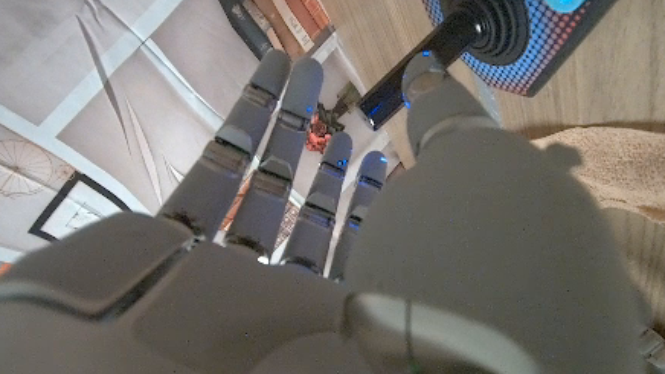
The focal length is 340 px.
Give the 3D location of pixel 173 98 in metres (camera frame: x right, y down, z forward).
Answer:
(-0.201, -0.103, 0.423)

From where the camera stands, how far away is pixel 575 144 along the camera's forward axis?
0.723 ft

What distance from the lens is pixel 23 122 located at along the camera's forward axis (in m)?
0.366

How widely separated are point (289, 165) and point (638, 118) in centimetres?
18.2

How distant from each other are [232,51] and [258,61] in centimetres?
3.6

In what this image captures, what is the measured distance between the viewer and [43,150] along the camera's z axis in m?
0.388

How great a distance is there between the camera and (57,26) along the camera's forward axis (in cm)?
34.9

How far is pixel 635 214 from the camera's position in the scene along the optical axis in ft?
0.733

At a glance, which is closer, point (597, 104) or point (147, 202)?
point (597, 104)

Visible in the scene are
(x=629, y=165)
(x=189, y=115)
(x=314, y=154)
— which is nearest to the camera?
(x=629, y=165)

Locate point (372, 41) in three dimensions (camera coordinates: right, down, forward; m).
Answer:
(0.046, -0.154, 0.389)

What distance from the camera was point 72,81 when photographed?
1.230 feet

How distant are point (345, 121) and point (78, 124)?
35.5 centimetres

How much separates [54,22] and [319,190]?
1.236ft

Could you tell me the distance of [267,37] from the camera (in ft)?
1.450

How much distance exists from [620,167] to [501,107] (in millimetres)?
94

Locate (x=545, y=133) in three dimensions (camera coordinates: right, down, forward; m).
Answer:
(0.154, -0.036, 0.247)

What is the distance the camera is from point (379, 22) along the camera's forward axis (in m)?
0.349

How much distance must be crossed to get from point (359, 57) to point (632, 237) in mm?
341

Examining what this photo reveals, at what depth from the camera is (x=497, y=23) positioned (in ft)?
0.524

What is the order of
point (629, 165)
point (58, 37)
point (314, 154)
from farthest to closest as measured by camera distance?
point (314, 154) → point (58, 37) → point (629, 165)

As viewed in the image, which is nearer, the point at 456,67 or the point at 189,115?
the point at 456,67

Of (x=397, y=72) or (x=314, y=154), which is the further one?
(x=314, y=154)
